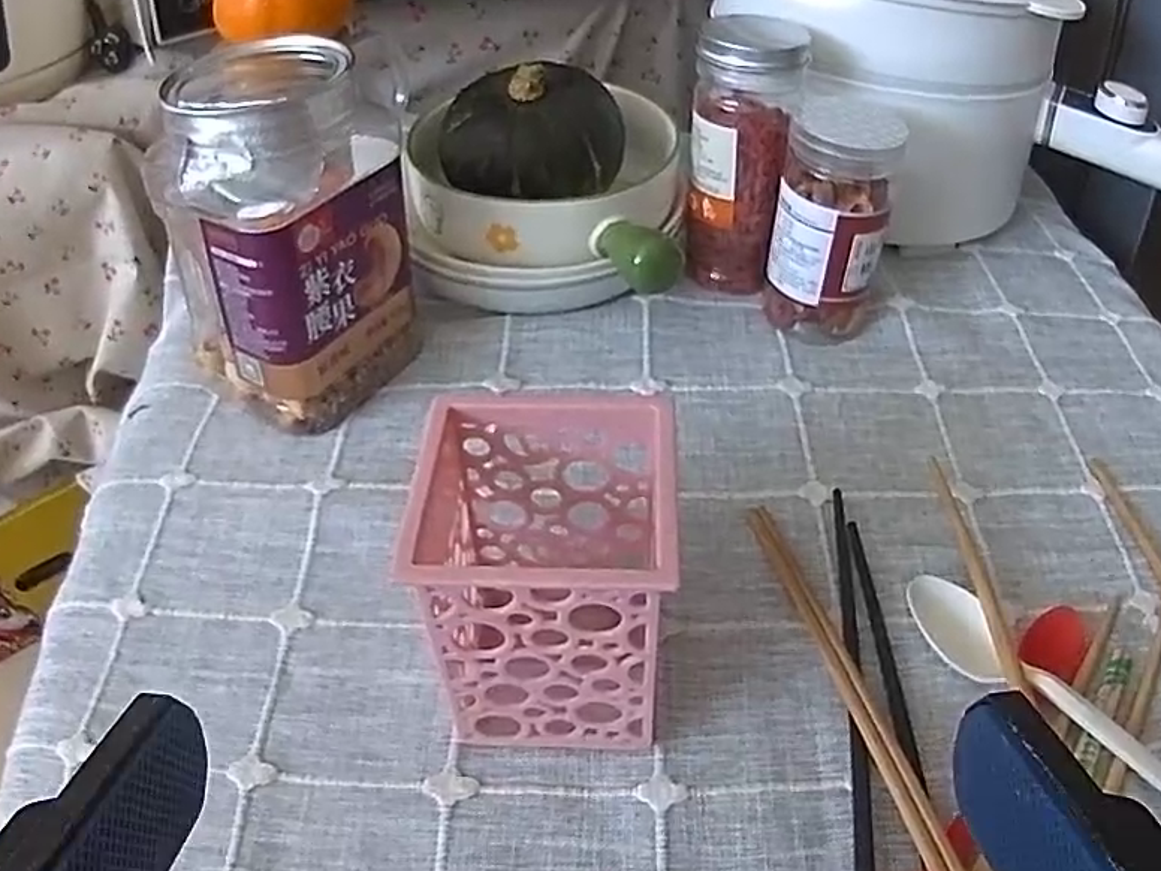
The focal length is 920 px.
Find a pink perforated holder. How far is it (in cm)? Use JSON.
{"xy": [540, 520], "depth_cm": 32.9}
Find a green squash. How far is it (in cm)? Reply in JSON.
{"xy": [540, 129], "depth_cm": 45.6}
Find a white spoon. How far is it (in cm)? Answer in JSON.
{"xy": [949, 615], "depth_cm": 34.2}
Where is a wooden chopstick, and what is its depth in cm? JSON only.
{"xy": [907, 790], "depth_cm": 28.2}
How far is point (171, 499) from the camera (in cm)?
39.4
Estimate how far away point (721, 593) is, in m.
0.367
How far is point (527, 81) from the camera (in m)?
0.459
